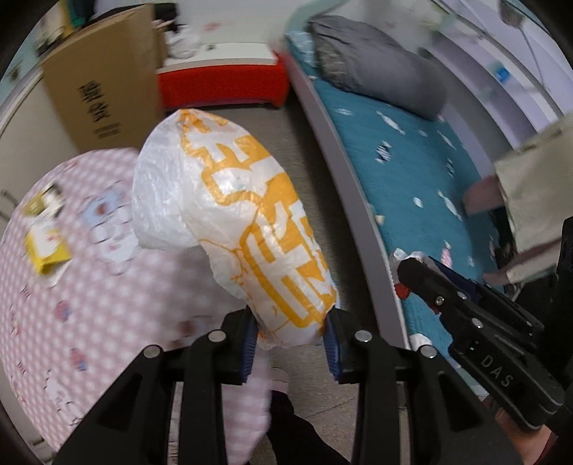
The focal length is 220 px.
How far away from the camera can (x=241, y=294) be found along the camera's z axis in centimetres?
9.0

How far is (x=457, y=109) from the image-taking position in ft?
3.572

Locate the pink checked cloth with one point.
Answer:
(71, 304)

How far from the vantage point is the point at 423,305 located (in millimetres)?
588

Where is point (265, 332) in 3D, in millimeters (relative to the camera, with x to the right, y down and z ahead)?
(-11, 44, 97)

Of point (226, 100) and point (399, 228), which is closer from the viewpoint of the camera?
point (399, 228)

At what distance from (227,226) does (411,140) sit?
1162 mm

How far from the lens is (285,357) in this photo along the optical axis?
33.20 inches

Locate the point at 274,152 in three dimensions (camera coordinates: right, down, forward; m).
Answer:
(-0.085, -0.496, 1.191)

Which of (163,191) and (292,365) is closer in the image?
(163,191)

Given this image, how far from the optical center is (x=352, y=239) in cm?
110.9

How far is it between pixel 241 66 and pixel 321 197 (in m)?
0.888

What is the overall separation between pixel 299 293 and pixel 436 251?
0.807 meters

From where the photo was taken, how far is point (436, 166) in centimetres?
89.8

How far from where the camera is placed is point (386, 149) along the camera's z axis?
815 millimetres

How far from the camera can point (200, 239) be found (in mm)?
78

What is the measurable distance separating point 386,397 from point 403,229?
2.402 ft

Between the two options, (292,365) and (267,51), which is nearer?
(292,365)
